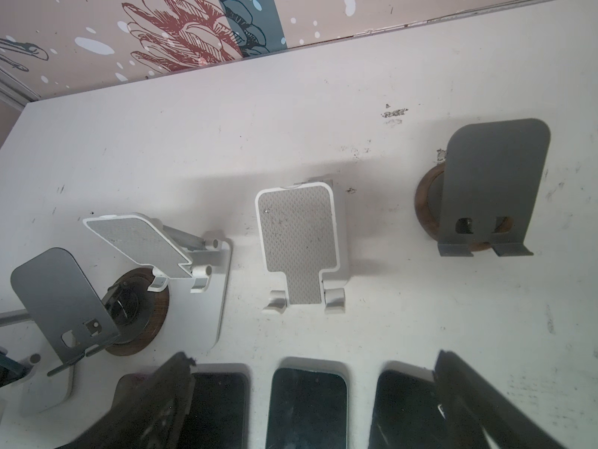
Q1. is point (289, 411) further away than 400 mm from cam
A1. Nope

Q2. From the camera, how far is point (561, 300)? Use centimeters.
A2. About 19.8 cm

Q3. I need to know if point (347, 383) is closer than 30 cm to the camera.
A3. Yep

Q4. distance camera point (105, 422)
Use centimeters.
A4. About 6.8 cm

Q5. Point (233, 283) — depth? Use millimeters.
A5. About 294 mm

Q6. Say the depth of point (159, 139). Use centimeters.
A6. About 42.1 cm

